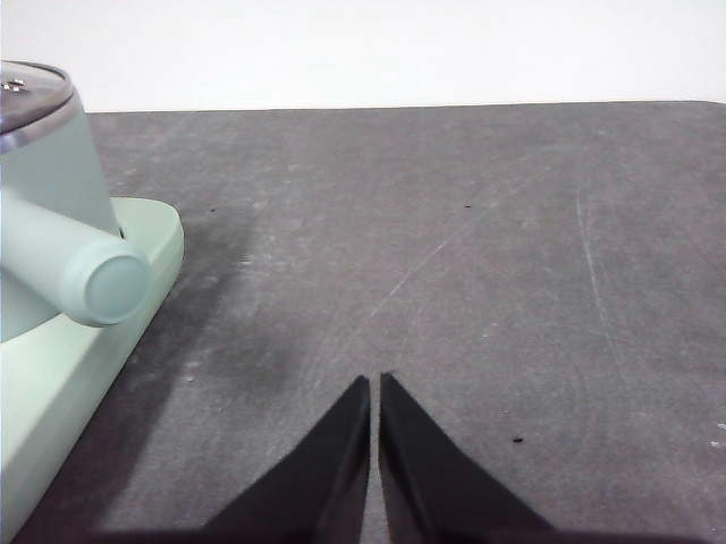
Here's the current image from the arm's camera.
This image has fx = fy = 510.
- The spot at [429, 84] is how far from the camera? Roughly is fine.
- 66cm, roughly.
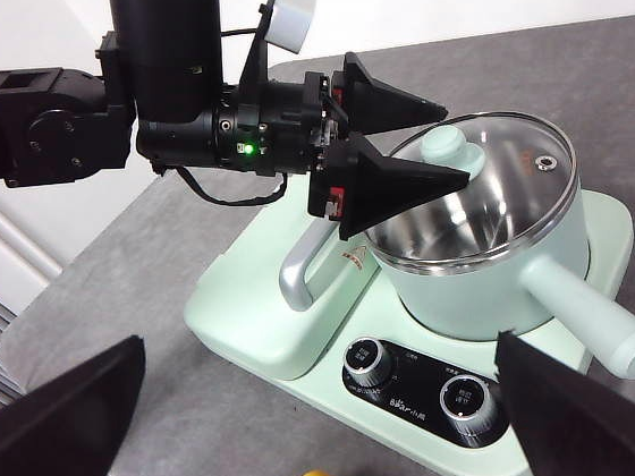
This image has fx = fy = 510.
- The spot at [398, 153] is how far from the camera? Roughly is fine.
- 42cm, roughly.
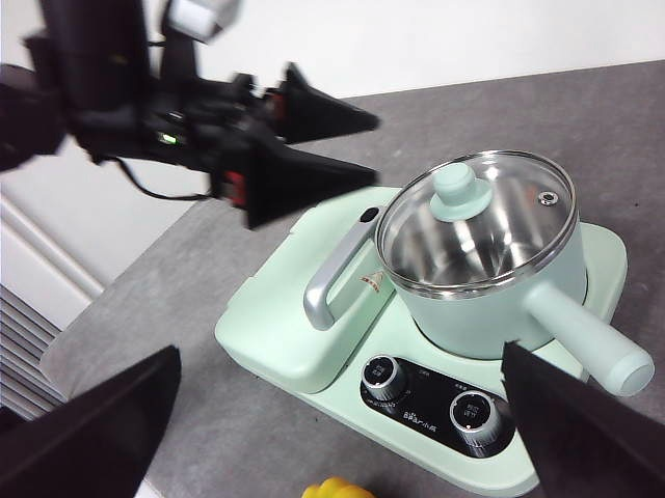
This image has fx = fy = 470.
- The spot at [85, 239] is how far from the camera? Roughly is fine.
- 139cm, roughly.
